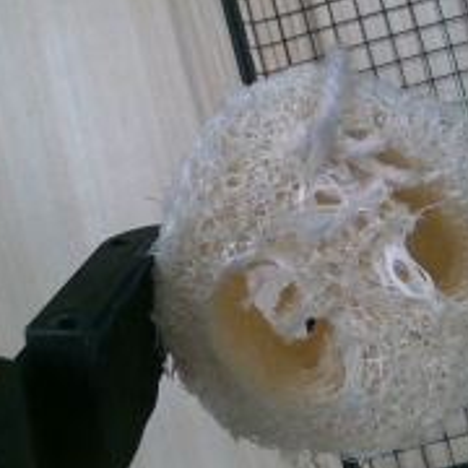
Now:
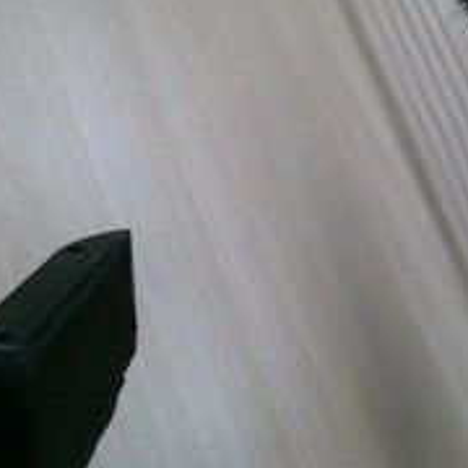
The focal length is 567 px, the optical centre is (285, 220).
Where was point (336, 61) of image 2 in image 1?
hidden
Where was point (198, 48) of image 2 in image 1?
hidden
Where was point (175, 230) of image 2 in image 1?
hidden
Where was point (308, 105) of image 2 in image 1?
hidden
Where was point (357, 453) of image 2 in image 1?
out of view
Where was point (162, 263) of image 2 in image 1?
hidden
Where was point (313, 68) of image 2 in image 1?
hidden
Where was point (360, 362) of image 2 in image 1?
out of view
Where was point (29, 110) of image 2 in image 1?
[13, 302]
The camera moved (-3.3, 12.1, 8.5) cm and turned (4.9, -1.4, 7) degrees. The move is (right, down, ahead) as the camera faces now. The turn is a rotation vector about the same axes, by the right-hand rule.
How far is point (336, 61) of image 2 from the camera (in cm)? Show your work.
In image 1: hidden, so can't triangulate
Estimated depth: about 19.2 cm
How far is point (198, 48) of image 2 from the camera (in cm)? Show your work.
In image 1: hidden, so can't triangulate
Estimated depth: about 19.6 cm
